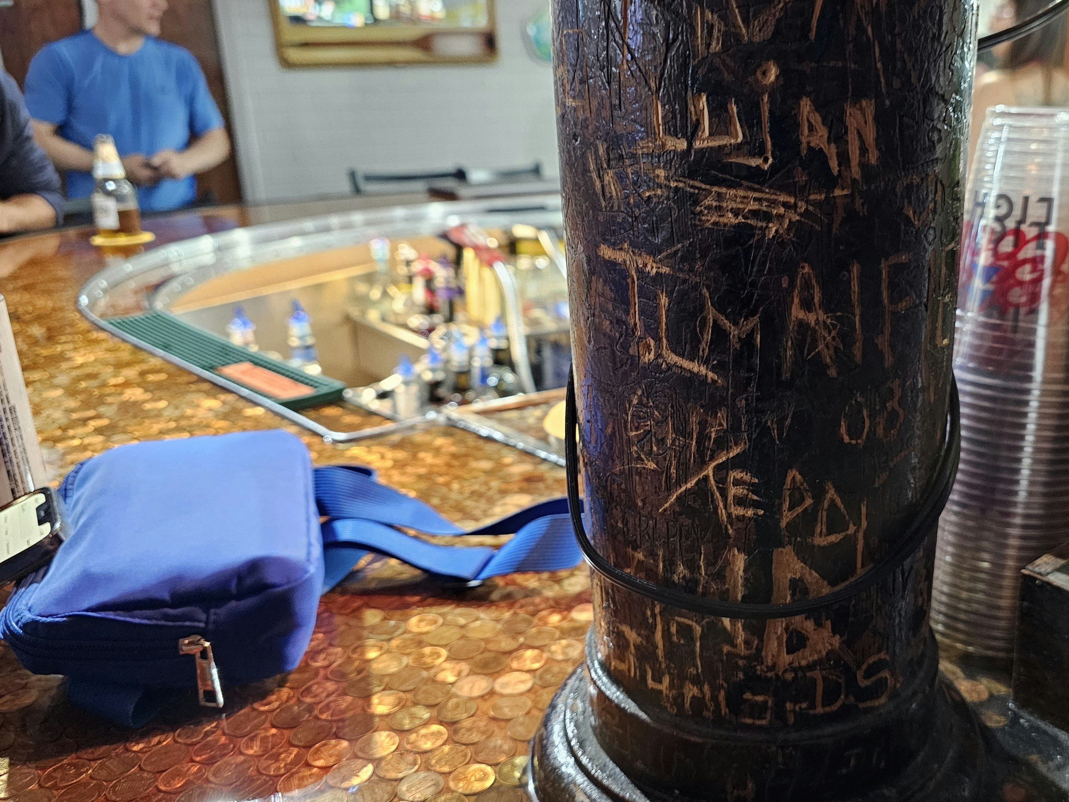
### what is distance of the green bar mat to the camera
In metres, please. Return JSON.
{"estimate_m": 1.768}

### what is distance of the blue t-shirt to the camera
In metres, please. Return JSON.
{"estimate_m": 3.758}

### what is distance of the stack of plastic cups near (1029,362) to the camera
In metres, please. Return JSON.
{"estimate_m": 0.938}

